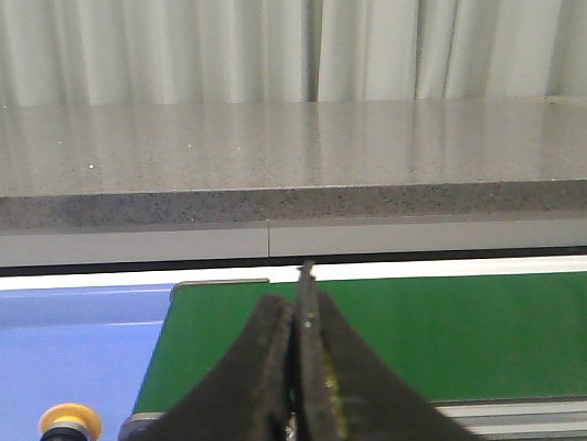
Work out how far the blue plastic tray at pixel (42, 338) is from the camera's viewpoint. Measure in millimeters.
487 mm.

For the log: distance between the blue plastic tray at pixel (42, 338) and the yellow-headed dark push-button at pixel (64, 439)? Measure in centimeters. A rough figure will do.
17 cm.

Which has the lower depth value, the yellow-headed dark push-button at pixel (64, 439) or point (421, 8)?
The yellow-headed dark push-button at pixel (64, 439).

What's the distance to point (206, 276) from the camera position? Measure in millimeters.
605 mm.

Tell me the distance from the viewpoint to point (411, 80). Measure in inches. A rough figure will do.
46 in.

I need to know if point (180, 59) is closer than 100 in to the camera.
Yes.

